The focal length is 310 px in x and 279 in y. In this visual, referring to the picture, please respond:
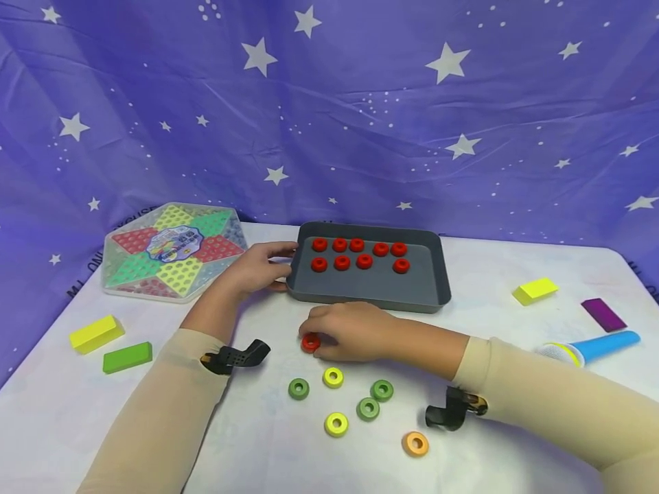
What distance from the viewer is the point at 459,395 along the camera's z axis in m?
0.366

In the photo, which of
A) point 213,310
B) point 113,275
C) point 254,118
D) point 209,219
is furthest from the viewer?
point 209,219

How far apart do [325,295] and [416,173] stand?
26.7cm

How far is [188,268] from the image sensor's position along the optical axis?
1.846 feet

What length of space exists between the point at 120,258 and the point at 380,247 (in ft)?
1.592

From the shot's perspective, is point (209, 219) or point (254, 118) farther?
point (209, 219)

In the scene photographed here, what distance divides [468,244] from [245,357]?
499mm

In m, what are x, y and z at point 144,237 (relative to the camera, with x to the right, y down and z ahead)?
(-0.366, -0.020, 0.614)

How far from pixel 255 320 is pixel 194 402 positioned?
0.169 metres

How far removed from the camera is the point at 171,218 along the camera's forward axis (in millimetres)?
654

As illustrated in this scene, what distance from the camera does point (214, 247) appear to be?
1.960 ft

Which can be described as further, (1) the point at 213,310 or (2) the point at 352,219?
(2) the point at 352,219

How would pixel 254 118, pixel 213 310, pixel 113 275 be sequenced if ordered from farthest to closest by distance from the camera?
pixel 113 275, pixel 254 118, pixel 213 310

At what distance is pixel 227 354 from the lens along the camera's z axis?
1.294 ft

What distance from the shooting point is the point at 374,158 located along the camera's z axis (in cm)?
49.1

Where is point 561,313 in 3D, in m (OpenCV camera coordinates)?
(0.381, 0.122, 0.526)

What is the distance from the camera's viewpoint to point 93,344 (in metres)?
0.453

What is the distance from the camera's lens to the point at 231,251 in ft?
1.934

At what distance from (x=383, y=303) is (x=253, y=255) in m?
0.235

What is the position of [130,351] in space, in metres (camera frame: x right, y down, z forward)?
(-0.289, 0.170, 0.450)

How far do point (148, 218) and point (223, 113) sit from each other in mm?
324

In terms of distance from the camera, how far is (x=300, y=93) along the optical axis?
16.88 inches
